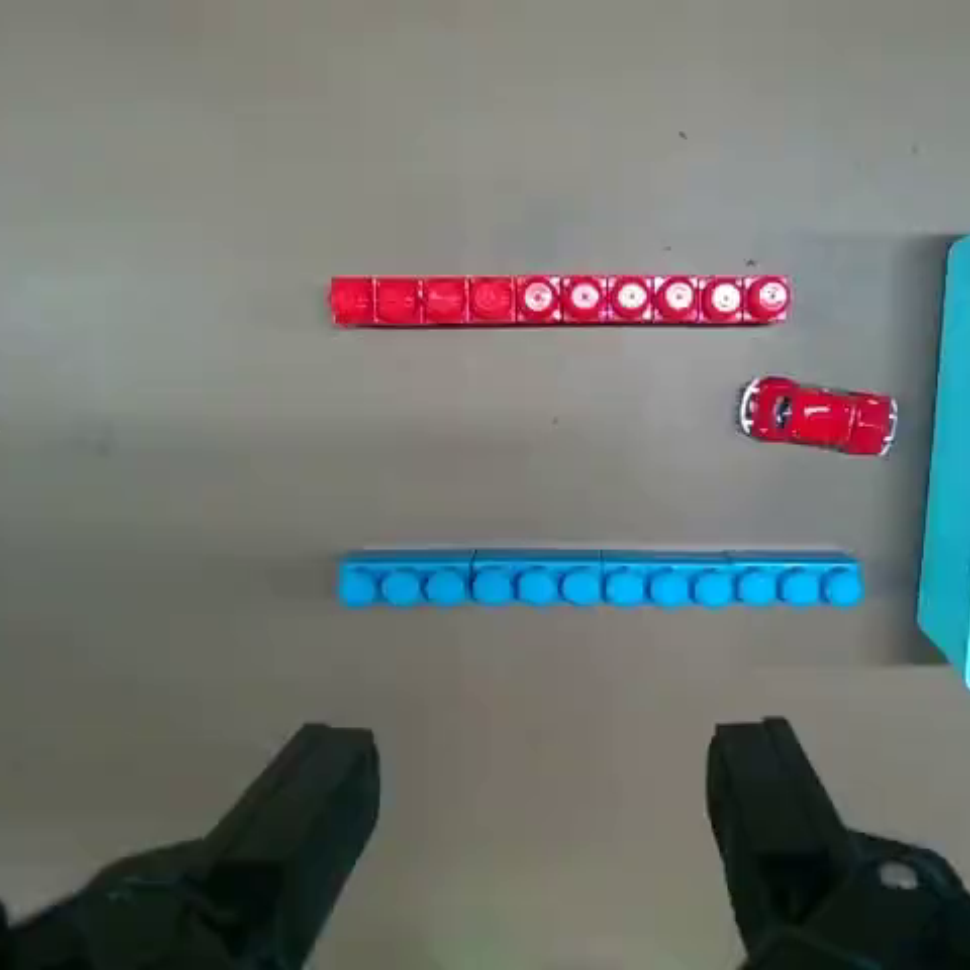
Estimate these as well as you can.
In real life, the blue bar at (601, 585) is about 37.6 cm long.
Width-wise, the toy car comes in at 4.2 cm.
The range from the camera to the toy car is 56.3 cm.
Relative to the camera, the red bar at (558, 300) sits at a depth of 52.8 cm.
